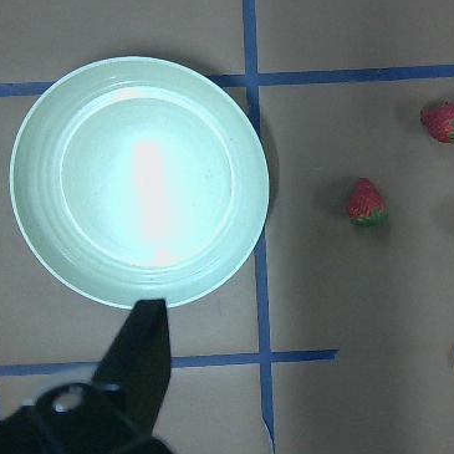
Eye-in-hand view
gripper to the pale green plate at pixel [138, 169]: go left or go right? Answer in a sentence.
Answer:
In this image, the pale green plate at pixel [138, 169] sits on the gripper's left.
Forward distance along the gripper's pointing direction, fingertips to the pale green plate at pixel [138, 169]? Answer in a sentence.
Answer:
In the pointing direction, the distance still to close between the jaws and the pale green plate at pixel [138, 169] is 30.0 centimeters.
